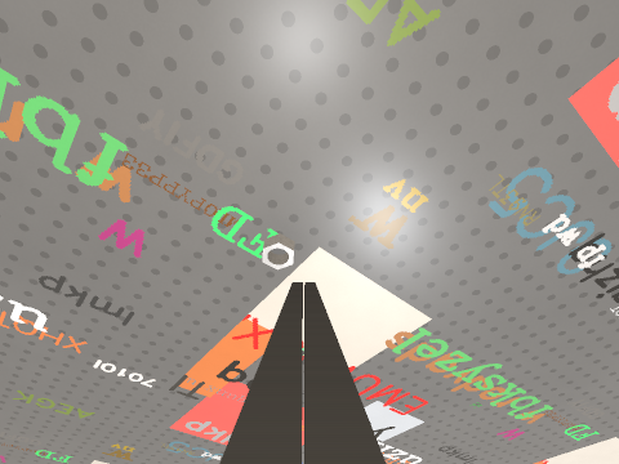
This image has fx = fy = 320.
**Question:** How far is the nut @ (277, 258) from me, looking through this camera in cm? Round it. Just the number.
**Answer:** 14

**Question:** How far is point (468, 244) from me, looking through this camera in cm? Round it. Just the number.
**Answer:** 14

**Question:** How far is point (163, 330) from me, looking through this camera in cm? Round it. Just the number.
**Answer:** 17

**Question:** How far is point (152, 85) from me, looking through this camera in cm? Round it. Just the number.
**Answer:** 10

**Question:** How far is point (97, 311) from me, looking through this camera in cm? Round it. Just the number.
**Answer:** 16

